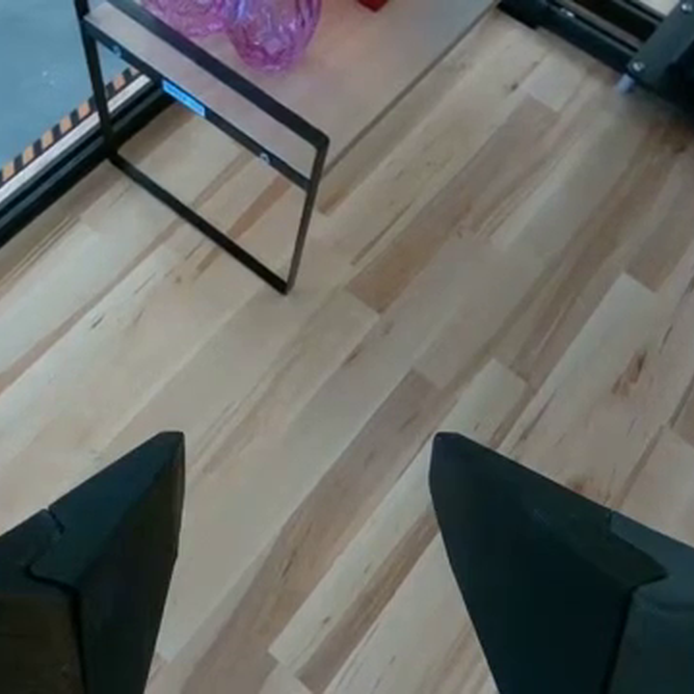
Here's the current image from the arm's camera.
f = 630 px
- hand move to the pink vase located at column 270, row 29: left 0.005 m; up 0.111 m; forward 0.326 m
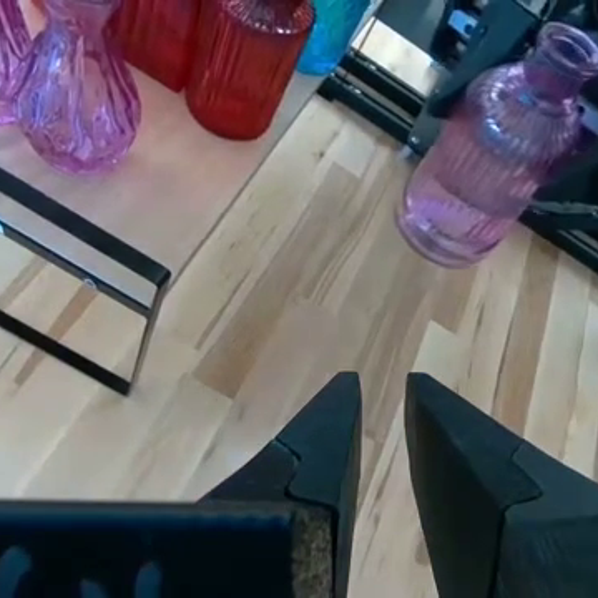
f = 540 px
- hand move to the red vase located at column 254, row 32: left 0.058 m; up 0.094 m; forward 0.226 m
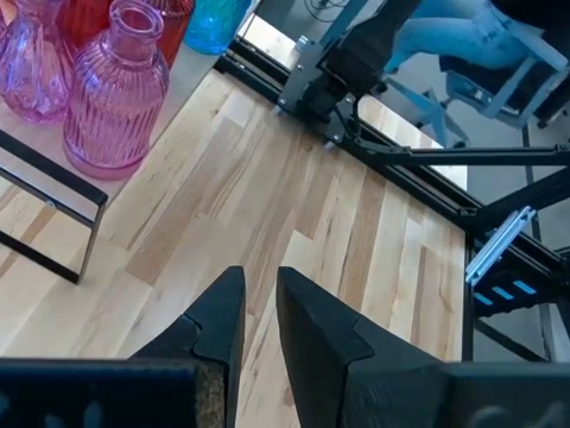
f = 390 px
- hand move to the vase located at column 121, row 82: left 0.076 m; up 0.053 m; forward 0.147 m
